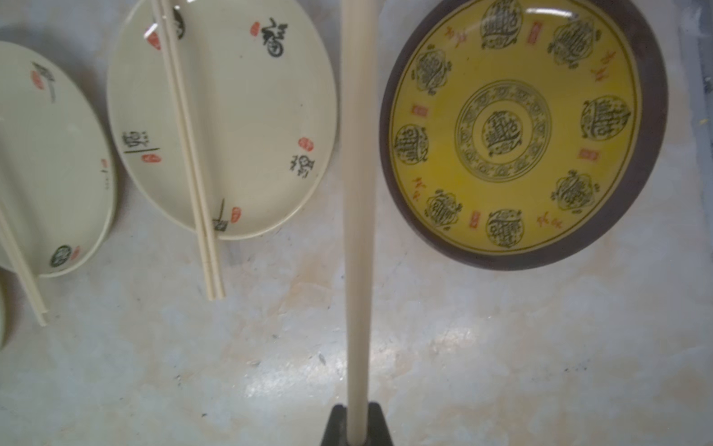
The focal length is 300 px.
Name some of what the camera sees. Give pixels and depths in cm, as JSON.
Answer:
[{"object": "yellow plate", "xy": [652, 90], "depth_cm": 16.0}]

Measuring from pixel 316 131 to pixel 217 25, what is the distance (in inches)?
3.39

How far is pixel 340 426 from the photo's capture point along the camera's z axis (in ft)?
0.26

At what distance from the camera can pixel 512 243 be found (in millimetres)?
185

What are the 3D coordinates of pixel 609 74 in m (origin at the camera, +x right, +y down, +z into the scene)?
(0.137, -0.075, 0.167)

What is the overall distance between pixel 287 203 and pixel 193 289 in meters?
0.10

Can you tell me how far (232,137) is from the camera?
0.21 meters

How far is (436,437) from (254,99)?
0.26m

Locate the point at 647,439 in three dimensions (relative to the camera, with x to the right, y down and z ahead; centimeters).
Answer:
(20.1, 13.9, 20.1)

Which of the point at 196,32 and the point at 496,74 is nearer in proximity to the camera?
the point at 496,74

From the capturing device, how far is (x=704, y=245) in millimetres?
179

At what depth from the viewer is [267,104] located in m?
0.20

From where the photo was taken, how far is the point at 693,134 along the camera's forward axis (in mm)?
172

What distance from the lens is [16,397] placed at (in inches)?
10.89

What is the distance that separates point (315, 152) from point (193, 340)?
0.17 meters

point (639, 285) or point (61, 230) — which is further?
point (61, 230)

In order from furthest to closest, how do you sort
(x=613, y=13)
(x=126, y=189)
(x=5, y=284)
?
(x=5, y=284), (x=126, y=189), (x=613, y=13)

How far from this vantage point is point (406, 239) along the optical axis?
0.669 ft
